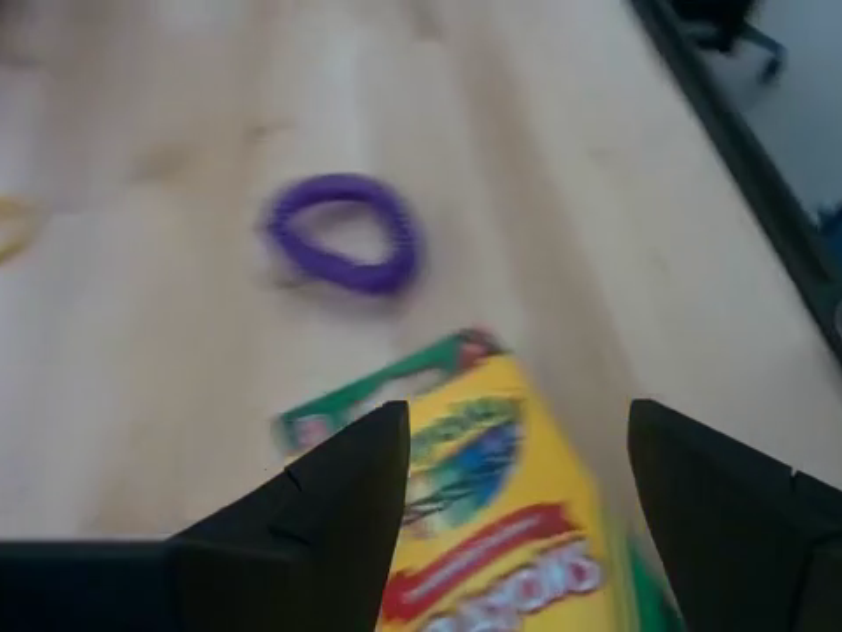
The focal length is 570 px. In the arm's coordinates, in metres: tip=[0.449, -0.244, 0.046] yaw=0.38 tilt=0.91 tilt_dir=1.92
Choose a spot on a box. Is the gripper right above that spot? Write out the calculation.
Box: pixel (493, 501)
Where the gripper would land: (502, 488)
Gap right in the image ≈ -0.002 m
Gap up in the image ≈ -0.003 m
Image right, in the arm's axes = (cos(yaw), sin(yaw)) = (cos(0.38), sin(0.38)) = (0.929, 0.371)
Image up, in the arm's axes = (-sin(yaw), cos(yaw)) = (-0.371, 0.929)
Move = gap right × image right + gap up × image up = -0.002 × (0.929, 0.371) + (-0.003) × (-0.371, 0.929) = (-0.001, -0.004) m
New position = tip + move = (0.449, -0.244) + (-0.001, -0.004) = (0.448, -0.248) m
Distance to move = √((-0.001)² + (-0.004)²) = 0.004 m
Lined up (within 0.02 m)? 0.004 < 0.02, so yes
